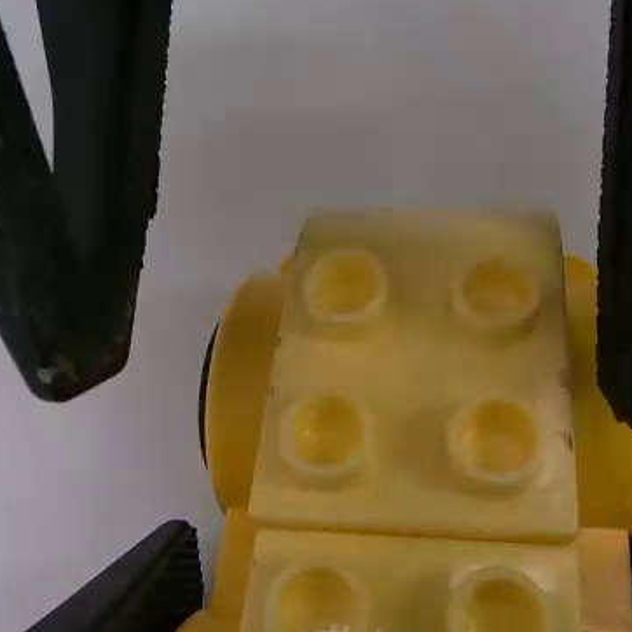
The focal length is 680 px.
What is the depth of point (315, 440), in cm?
7.0
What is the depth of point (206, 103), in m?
0.155
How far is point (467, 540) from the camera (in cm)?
6.5
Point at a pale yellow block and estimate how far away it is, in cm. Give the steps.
Pixel: (364, 625)
Endpoints: (241, 625), (580, 625)
Size in the image = 580 - 241 = 339 px
True size ≈ 3.1 cm
Depth = focal length · true size / size in the image = 680 · 3.1 / 339 = 6.2 cm
